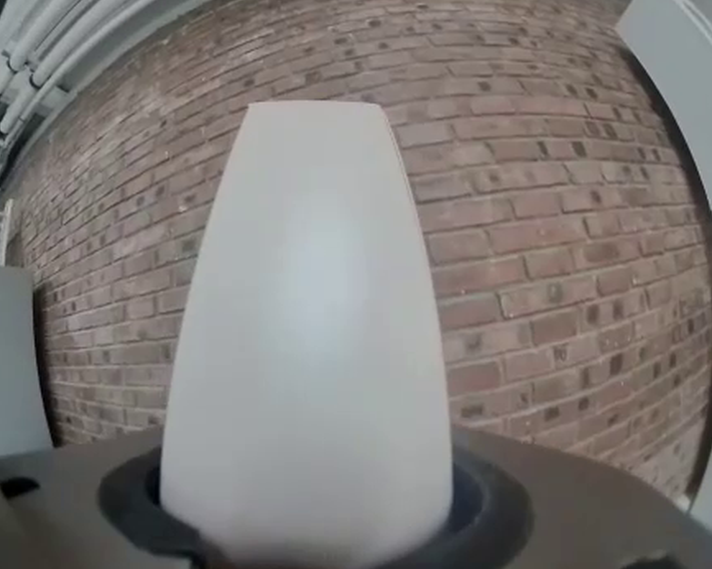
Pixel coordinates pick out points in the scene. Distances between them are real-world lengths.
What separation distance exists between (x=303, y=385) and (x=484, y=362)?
0.456m

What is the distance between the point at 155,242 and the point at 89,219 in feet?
1.246

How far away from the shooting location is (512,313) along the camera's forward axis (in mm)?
429

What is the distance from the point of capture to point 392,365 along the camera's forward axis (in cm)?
6.5

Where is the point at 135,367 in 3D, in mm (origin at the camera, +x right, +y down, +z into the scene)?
(-554, 212, 459)

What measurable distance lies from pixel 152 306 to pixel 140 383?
0.211 meters

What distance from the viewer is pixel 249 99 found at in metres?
0.504

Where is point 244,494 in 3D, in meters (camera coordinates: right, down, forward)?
(-0.025, 0.051, 0.044)

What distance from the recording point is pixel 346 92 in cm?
48.8

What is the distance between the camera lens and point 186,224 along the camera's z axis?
48.3 cm

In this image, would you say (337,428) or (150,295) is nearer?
(337,428)

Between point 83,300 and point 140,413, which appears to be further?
point 83,300

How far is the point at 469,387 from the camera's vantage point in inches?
16.59

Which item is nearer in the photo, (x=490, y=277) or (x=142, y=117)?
(x=490, y=277)

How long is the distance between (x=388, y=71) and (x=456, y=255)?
451 millimetres

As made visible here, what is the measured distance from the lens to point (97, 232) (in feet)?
1.663

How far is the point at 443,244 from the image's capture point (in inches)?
17.65
